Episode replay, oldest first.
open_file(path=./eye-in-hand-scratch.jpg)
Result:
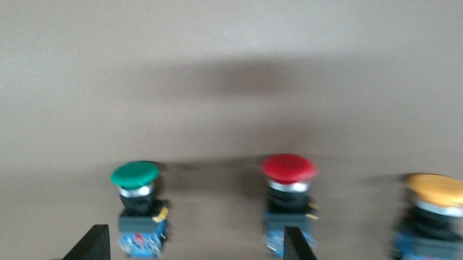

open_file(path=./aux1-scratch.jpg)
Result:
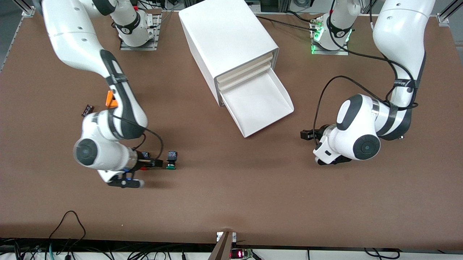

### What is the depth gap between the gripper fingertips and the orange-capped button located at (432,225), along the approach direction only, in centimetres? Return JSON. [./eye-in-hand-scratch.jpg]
{"result_cm": 5.2}

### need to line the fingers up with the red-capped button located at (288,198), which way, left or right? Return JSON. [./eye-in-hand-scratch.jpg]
{"result": "right"}

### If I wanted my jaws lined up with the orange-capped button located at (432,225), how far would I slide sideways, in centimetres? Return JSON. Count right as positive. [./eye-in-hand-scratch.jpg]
{"right_cm": 17.0}

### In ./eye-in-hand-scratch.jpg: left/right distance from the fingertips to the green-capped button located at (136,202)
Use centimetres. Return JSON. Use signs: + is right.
{"right_cm": -5.6}

